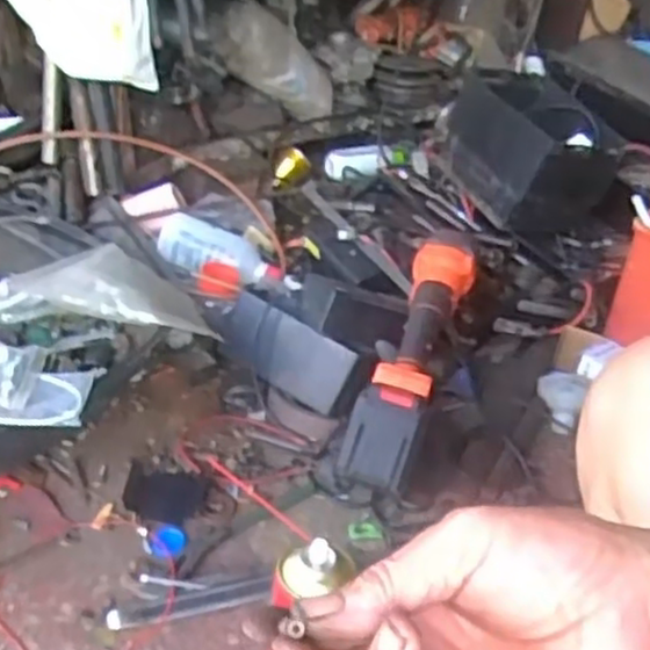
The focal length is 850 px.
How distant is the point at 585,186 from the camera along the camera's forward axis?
1220 millimetres

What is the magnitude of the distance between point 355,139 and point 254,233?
362 millimetres

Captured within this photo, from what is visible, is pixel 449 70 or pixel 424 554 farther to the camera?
pixel 449 70

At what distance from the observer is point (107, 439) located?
0.991 m

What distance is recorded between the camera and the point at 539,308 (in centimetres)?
115.2

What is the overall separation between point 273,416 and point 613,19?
113.7cm

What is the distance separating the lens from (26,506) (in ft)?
2.885

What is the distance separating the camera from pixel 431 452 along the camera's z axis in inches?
37.53

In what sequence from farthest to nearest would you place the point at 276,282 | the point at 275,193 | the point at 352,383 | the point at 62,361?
the point at 275,193 > the point at 276,282 > the point at 352,383 > the point at 62,361

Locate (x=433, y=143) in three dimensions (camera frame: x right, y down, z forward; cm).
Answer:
(20.4, -34.0, 162.8)

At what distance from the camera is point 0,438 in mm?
780

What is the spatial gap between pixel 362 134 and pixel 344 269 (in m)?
0.449

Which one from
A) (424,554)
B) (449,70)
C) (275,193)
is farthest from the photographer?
(449,70)

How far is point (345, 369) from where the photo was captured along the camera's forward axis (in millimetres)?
1024

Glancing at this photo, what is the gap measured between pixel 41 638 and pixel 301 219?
32.32 inches

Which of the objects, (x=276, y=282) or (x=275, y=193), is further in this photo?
(x=275, y=193)

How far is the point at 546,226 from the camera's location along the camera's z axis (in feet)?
4.184

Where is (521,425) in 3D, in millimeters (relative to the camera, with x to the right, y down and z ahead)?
(244, 125, 1049)

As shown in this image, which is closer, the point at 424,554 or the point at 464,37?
the point at 424,554

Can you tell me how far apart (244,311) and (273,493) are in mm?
235

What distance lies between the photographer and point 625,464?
1.505ft

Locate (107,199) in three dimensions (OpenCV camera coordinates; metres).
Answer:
(-0.315, -0.181, 1.235)

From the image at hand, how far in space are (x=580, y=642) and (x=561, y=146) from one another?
0.946 m
